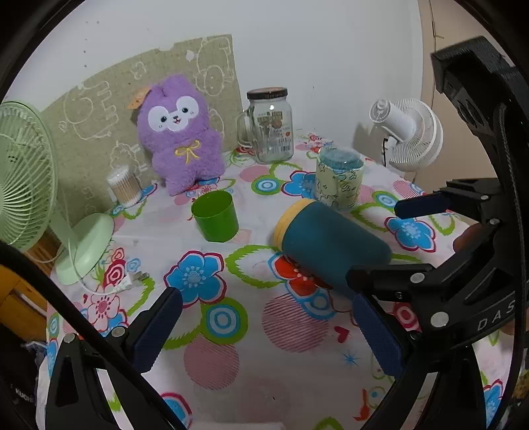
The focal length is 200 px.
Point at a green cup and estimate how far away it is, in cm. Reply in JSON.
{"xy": [217, 205], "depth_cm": 25.9}
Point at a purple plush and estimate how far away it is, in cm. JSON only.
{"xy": [173, 118], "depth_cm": 27.8}
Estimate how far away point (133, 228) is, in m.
0.298
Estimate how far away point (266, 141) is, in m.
0.341
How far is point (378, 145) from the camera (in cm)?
79.6
